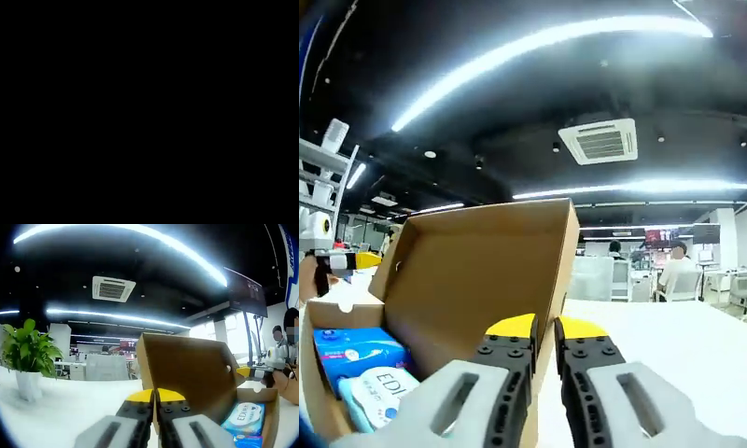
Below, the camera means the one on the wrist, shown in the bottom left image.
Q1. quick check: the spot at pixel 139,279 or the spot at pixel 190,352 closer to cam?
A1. The spot at pixel 190,352.

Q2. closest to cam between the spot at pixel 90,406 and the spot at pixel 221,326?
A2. The spot at pixel 90,406.

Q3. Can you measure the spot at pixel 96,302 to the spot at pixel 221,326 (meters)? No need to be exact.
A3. Around 4.8 m.

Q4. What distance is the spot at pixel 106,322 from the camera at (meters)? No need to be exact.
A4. Around 4.6 m.

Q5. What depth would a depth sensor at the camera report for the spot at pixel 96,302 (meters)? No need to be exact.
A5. Around 3.0 m.

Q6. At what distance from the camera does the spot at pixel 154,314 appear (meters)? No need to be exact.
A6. Around 4.2 m.

